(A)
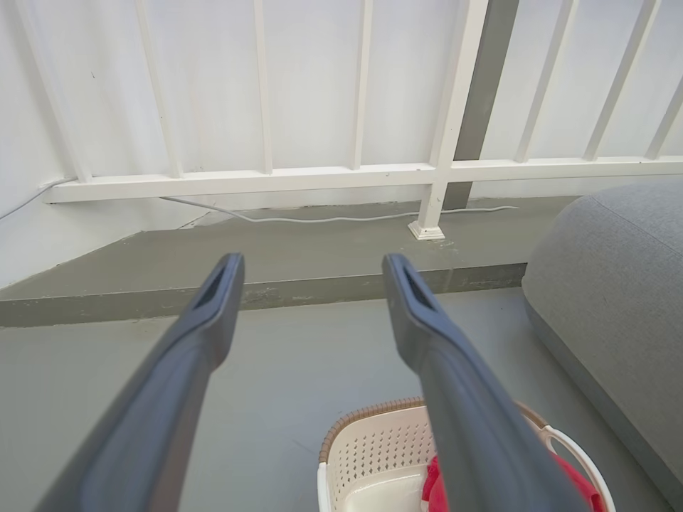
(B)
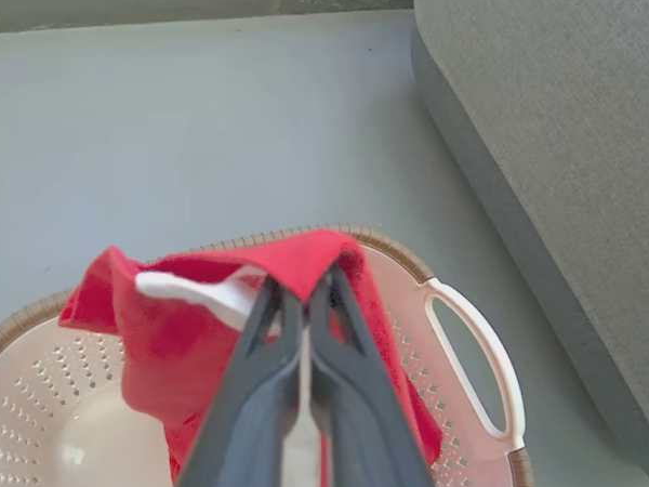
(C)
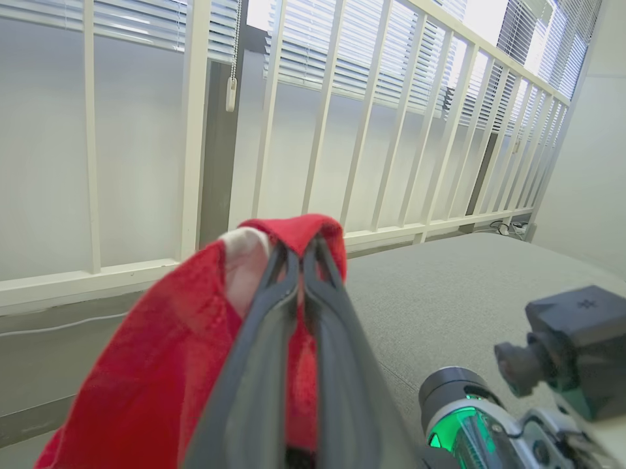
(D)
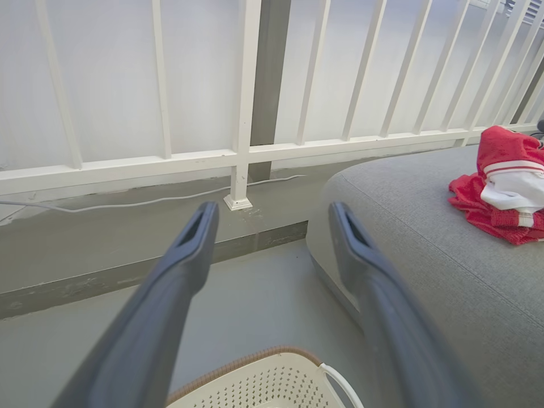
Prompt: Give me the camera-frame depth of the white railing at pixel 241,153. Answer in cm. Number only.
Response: 75.0

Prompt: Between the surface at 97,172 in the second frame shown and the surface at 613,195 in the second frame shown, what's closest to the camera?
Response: surface at 613,195 in the second frame shown

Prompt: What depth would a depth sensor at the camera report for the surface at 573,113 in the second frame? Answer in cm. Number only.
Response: 38.6

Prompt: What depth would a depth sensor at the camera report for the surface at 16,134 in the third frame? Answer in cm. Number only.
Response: 64.3

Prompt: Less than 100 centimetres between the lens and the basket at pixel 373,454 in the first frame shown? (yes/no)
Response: yes

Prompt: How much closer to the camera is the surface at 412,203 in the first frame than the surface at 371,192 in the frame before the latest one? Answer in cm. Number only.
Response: 33.8

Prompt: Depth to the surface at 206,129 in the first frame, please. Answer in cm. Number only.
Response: 85.2

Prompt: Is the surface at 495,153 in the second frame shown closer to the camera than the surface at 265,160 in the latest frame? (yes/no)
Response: yes

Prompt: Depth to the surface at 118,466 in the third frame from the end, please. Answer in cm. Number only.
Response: 34.9

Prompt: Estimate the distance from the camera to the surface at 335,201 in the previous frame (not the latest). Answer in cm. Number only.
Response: 131.1

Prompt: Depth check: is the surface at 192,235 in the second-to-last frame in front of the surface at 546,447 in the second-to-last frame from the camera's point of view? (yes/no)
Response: no

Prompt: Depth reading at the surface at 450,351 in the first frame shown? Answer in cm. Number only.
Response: 7.4

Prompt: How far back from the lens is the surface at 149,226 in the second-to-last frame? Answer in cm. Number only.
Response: 91.9

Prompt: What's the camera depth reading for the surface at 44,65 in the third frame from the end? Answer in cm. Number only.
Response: 46.8

